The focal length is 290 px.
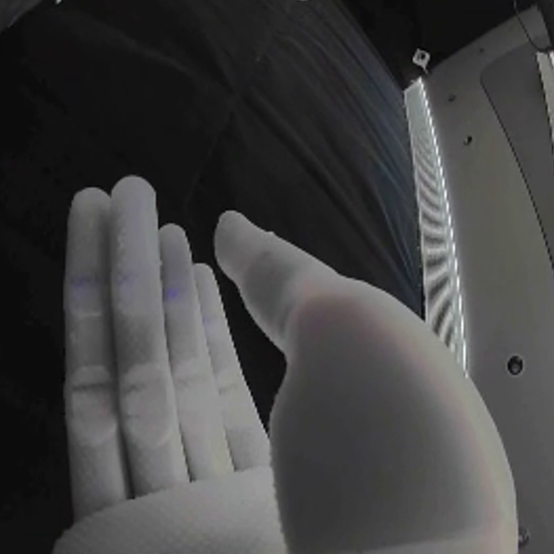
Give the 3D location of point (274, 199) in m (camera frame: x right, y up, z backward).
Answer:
(-0.007, 0.197, -0.891)

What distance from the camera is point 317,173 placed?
1.087 meters

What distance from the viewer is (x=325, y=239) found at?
1.023 meters

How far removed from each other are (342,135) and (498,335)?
1.085 metres

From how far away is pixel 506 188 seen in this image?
4.428 ft

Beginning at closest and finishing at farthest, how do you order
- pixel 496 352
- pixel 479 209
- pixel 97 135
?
pixel 97 135
pixel 496 352
pixel 479 209

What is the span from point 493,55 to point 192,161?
2.620m

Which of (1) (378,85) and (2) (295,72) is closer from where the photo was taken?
(2) (295,72)

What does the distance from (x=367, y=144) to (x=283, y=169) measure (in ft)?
2.562

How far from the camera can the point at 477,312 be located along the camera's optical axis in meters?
1.235

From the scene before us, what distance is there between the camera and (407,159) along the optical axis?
1.939m

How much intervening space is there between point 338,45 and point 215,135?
1353 mm

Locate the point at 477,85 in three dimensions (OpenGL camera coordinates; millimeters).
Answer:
(1574, 1303, -1800)

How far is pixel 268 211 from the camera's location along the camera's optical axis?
2.823ft

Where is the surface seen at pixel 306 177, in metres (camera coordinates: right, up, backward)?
(0.107, 0.294, -1.034)

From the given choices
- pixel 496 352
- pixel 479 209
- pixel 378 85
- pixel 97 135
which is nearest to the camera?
pixel 97 135

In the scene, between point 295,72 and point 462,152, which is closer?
point 295,72

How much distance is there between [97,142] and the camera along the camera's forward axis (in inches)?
21.62

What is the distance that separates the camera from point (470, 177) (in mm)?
1571

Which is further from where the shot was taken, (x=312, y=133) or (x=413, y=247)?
(x=413, y=247)

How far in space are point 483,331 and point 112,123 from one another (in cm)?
160.3

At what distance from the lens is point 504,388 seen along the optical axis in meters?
0.988

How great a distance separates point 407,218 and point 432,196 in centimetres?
30.9
